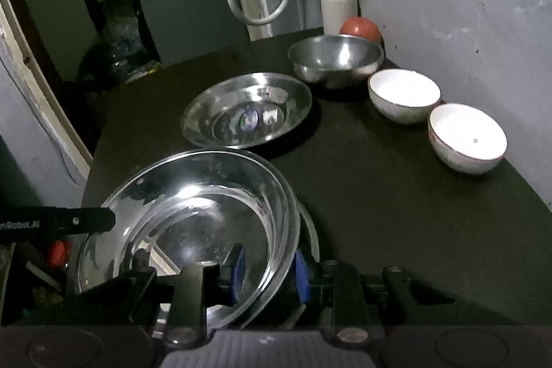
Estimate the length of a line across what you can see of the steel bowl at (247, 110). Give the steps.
Real span ≈ 15.7 cm
Edge pixels: (182, 127), (311, 95)
Span in pixels = √((311 - 182)² + (127 - 95)²) = 133 px
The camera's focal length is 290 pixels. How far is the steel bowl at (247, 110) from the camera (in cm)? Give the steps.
Depth = focal length · real span / span in pixels = 290 · 15.7 / 133 = 34.2 cm
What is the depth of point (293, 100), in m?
0.345
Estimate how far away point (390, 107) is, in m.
0.279
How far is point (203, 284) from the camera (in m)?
0.084
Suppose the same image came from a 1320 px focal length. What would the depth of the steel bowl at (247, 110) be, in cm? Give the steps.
Depth = focal length · real span / span in pixels = 1320 · 15.7 / 133 = 155.8 cm
